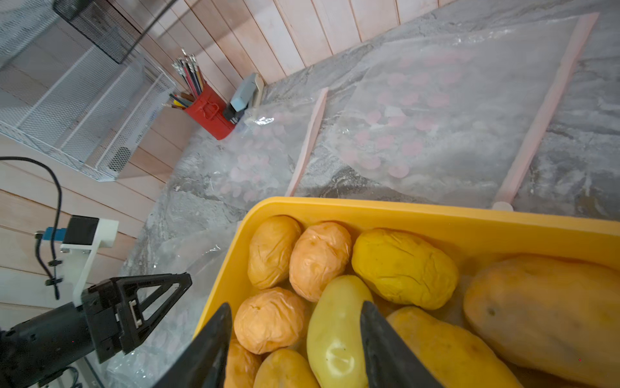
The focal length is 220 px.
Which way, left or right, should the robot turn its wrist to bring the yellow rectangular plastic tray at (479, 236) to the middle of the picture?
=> right
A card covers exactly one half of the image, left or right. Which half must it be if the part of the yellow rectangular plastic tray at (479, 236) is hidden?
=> right
